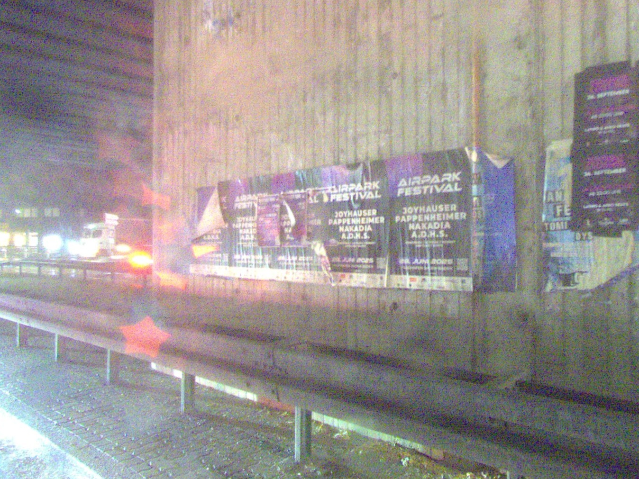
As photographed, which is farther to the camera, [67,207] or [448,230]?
[67,207]

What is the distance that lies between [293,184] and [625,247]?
2.30m

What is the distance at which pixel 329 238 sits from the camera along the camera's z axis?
3457mm

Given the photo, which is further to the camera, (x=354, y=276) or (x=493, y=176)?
(x=354, y=276)

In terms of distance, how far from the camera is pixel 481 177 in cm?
269

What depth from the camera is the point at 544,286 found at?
246 cm

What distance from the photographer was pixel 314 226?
3.61 m

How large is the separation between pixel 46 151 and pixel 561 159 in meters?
20.0

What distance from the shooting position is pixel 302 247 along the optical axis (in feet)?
12.0

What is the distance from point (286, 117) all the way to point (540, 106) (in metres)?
1.97

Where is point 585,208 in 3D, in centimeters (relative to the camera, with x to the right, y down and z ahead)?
(134, -15, 231)

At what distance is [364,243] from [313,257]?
1.60 ft

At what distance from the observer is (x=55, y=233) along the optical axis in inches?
2304

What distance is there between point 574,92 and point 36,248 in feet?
245

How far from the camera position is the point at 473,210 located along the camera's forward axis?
2734 mm

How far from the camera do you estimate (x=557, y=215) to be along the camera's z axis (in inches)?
94.5

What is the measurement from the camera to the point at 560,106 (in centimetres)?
240

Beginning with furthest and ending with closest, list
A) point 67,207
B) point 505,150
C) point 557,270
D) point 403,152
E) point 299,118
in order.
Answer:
point 67,207, point 299,118, point 403,152, point 505,150, point 557,270

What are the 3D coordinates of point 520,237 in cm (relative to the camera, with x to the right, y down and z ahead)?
(113, -1, 258)

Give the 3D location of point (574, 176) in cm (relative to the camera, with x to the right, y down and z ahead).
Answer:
(131, -31, 236)

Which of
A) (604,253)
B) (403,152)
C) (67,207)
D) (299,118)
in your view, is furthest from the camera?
(67,207)

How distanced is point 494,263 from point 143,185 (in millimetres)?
3834
